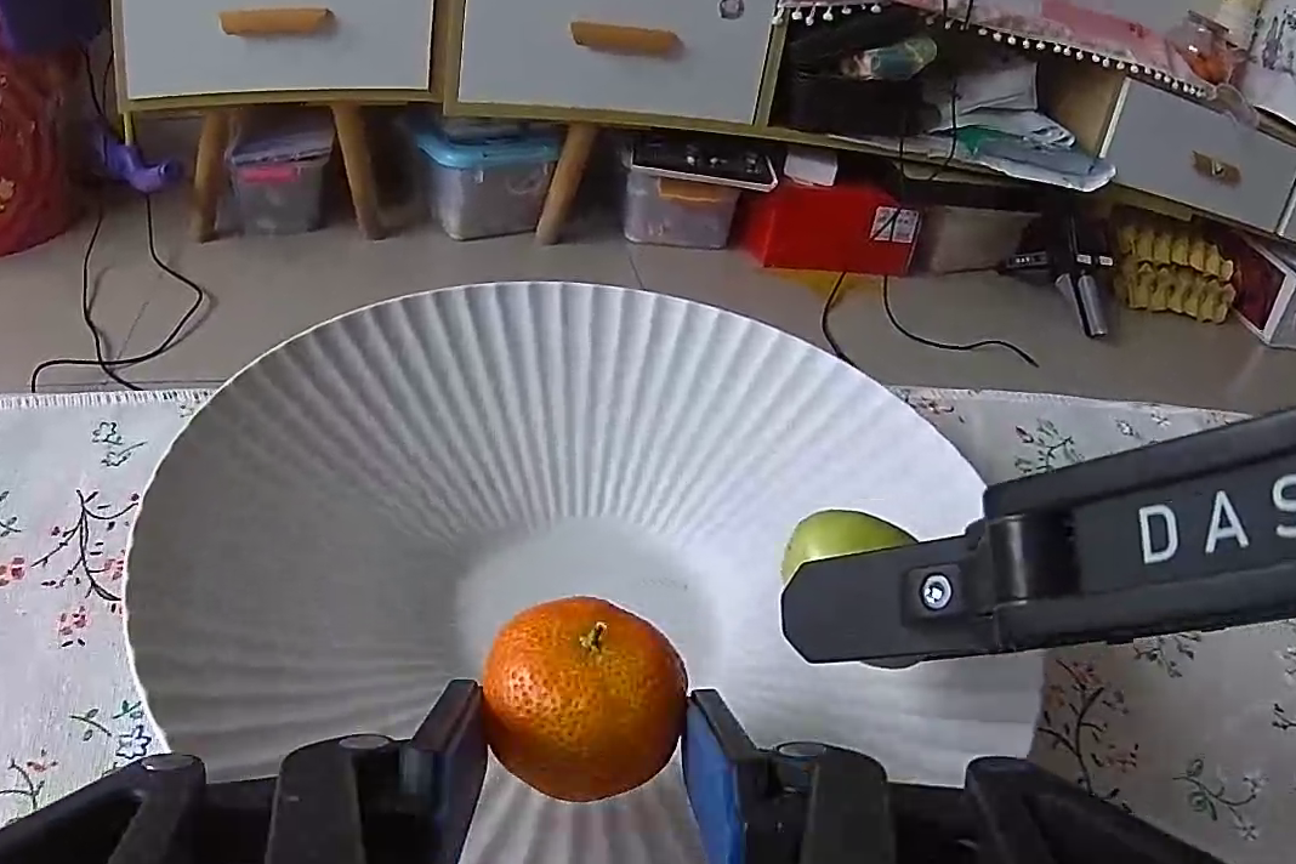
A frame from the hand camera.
Imagine someone sliding the white ribbed plate seen at x=368, y=494 over to the orange mandarin seen at x=586, y=697. Right or left, in the image?
A. left B. right
B
Does sliding the white ribbed plate seen at x=368, y=494 across to the orange mandarin seen at x=586, y=697 bring it closer to the camera or take it farther from the camera?
A. closer B. farther
A
Hey, can you tell me if the orange mandarin seen at x=586, y=697 is narrower than 20 mm?
A. Yes B. No
B
Judging by the image, which way, down or up, should the orange mandarin seen at x=586, y=697 go to reach the white ribbed plate seen at x=368, y=494?
A. down B. up
B
